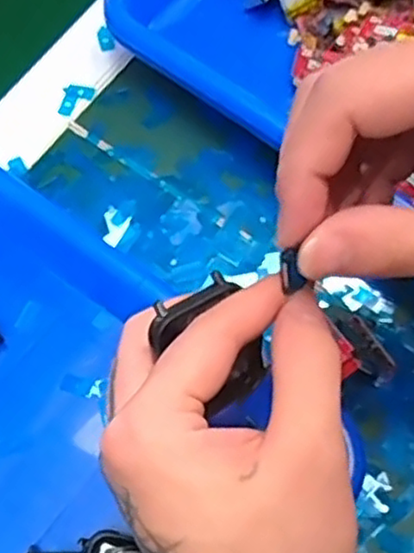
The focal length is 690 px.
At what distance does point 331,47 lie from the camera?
14.42 inches

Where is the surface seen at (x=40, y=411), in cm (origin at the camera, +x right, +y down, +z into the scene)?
(-7.6, 6.1, 30.7)

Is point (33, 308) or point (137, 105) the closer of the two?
point (33, 308)

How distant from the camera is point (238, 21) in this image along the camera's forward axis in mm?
398

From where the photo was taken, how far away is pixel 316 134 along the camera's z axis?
7.94 inches

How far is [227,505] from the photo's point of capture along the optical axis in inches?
7.20

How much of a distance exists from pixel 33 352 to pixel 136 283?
60 mm

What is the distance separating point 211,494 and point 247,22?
0.287 metres

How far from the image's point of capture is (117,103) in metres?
0.382

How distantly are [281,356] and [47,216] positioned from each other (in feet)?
0.509

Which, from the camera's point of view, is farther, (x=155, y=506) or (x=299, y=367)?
(x=299, y=367)

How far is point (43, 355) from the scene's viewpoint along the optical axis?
0.318 meters

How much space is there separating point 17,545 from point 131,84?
0.243 meters

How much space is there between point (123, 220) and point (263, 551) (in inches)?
8.16

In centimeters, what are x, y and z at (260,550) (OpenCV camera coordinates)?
(1.5, 7.4, 18.0)

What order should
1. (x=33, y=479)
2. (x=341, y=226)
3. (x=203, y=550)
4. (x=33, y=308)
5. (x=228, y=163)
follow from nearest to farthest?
(x=203, y=550) < (x=341, y=226) < (x=33, y=479) < (x=33, y=308) < (x=228, y=163)

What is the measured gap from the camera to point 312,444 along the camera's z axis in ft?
0.635

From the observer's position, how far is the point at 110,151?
1.215 ft

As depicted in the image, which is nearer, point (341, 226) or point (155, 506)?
point (155, 506)

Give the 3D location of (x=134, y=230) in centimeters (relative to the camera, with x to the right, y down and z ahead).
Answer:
(-3.6, -2.2, 34.9)

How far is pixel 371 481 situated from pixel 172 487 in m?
0.139

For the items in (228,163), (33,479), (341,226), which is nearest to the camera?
(341,226)

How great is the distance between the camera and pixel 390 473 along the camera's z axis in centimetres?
29.7
